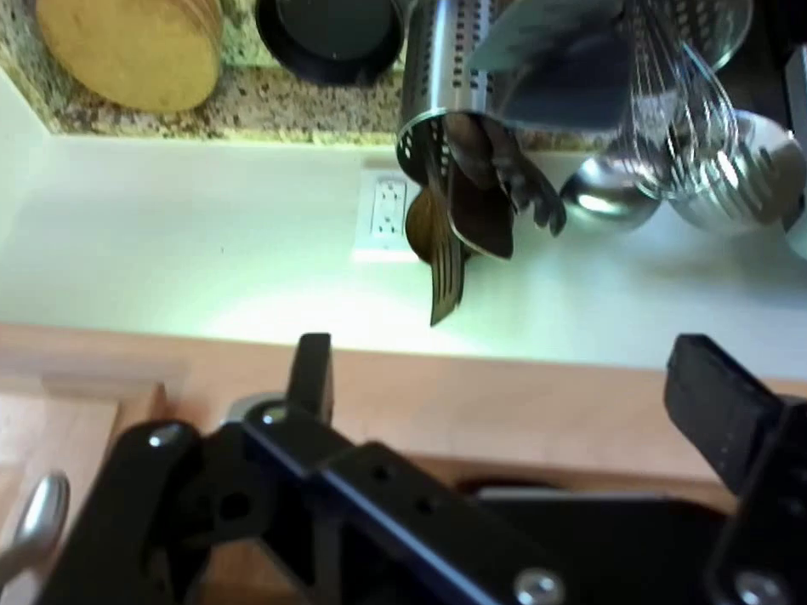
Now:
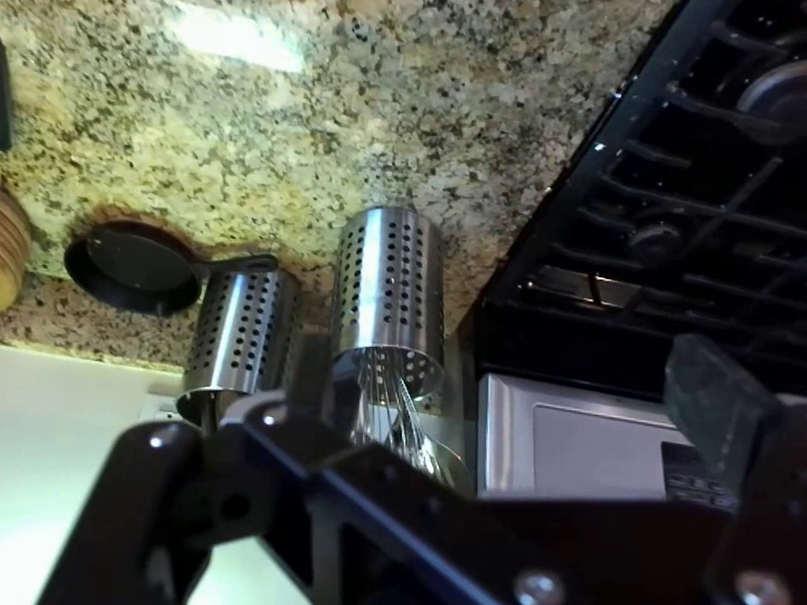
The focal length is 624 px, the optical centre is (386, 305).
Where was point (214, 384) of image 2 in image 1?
[435, 106]
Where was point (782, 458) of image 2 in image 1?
on the gripper
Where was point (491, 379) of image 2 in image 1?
out of view
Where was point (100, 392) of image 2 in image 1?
[315, 172]
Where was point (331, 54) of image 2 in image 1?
out of view
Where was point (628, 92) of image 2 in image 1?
out of view
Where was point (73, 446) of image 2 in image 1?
[297, 223]
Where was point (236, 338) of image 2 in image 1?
[453, 56]
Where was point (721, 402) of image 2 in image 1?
on the gripper
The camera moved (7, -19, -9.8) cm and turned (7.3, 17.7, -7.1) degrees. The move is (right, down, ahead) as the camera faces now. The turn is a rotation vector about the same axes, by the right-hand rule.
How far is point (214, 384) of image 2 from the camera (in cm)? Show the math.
In image 1: (435, 106)
Lens distortion: small
Corrected for the turn = (435, 106) rotated by (-7.3, -17.7, 7.1) degrees = (261, 184)
Parallax in y = 184 - 384 = -200 px
Pixels from centre = 184 - 305 = -121 px
Depth = (focal length * move down - pixels from centre * move ahead) / parallax = (624 * (-19) - (-121) * (-9.8)) / (-200) = (-11856 - 1185.8) / (-200) = -13041.8 / (-200) = 65.2 cm
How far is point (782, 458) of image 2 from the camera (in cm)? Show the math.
In image 1: it moves with the camera, so can't triangulate
Estimated depth ≈ 9.8 cm
